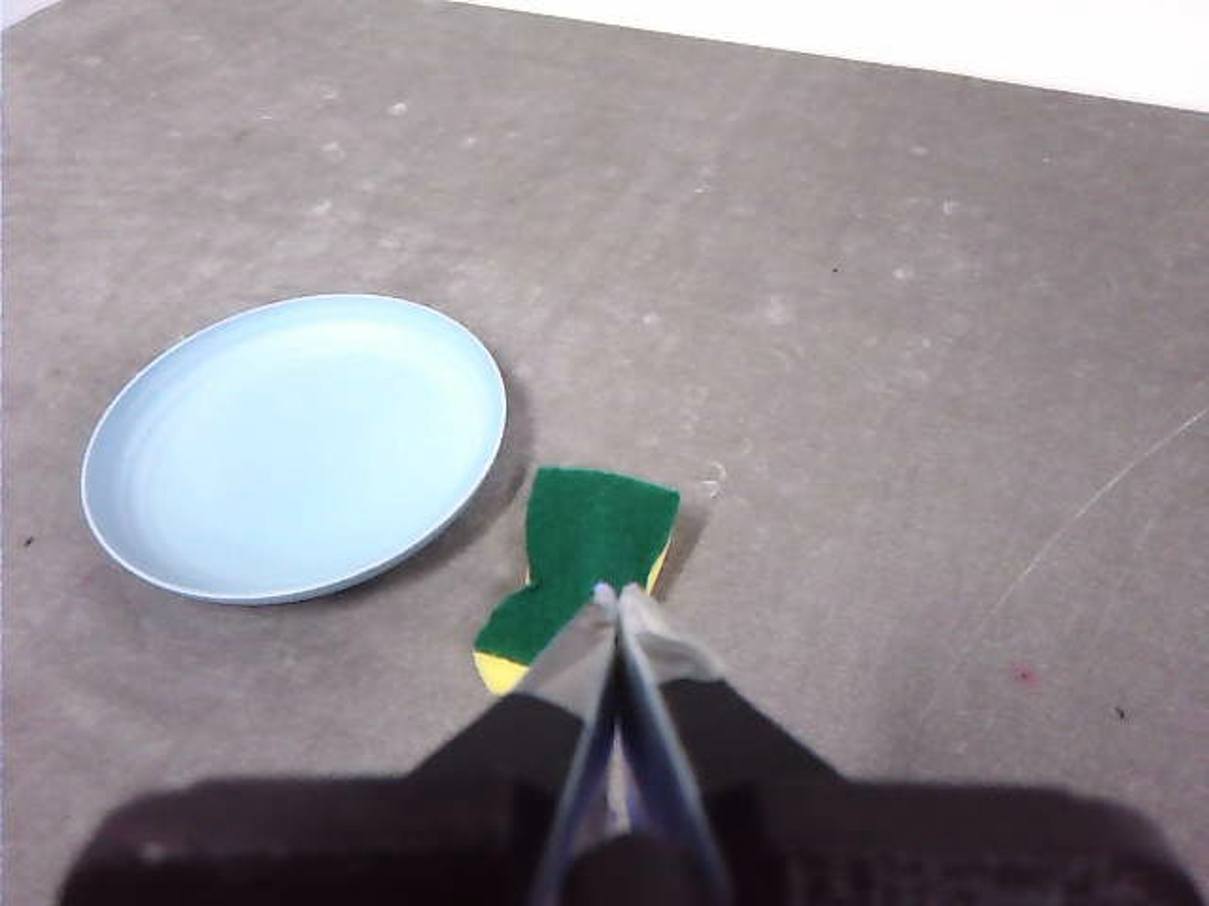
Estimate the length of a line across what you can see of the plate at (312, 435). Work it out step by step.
Actual size ≈ 19.7 cm
Edges: (86, 509), (503, 390)
Apparent size = √((503 - 86)² + (509 - 390)²) = 434 px
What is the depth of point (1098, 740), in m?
0.332
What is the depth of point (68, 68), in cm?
73.0
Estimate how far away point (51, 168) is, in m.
0.623
